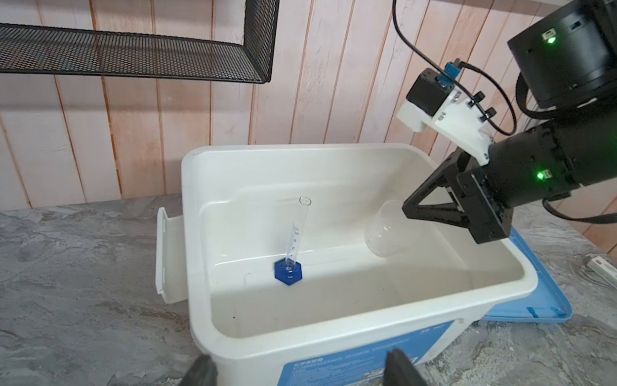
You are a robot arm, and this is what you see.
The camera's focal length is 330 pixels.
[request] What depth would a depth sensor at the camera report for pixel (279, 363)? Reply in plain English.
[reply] The depth is 28 centimeters.
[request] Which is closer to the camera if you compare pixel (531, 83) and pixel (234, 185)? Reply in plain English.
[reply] Going with pixel (531, 83).
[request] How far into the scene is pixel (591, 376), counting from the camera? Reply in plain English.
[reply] 47 centimeters.
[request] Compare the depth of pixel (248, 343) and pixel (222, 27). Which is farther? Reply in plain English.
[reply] It would be pixel (222, 27).
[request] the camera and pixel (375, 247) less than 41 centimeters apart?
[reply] No.
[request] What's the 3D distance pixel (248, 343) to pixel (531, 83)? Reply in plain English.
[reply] Looks like 28 centimeters.
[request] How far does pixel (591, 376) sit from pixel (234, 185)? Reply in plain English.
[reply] My estimate is 54 centimeters.
